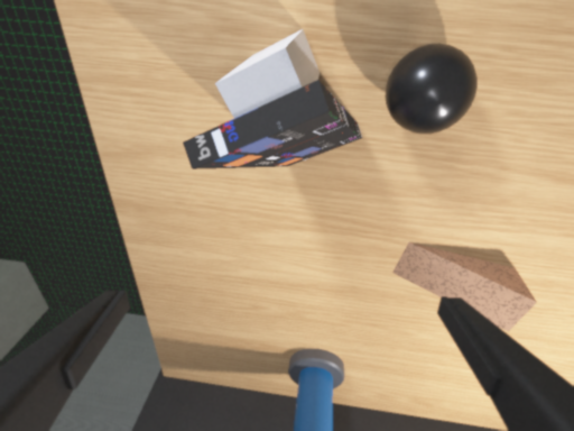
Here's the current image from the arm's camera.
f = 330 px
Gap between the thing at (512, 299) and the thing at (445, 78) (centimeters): 14.7
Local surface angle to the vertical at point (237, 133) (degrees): 63
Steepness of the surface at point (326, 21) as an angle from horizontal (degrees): 0
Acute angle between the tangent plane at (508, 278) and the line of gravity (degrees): 0
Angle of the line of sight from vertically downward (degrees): 35
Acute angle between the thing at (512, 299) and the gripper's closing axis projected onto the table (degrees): 11
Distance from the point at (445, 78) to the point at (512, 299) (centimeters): 25.9
